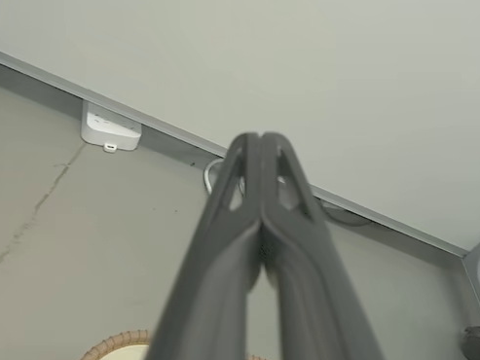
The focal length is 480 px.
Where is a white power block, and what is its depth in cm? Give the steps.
Position in the image: (111, 131)
Edges: (83, 120), (137, 143)
Apparent size = √((137 − 83)² + (143 − 120)²) = 59 px
Real size ≈ 9.3 cm
Distance from the camera = focal length × real size ÷ apparent size = 480 × 9.3 ÷ 59 = 75.7 cm
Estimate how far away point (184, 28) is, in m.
0.686
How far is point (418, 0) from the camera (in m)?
0.646
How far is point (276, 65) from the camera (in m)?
0.710
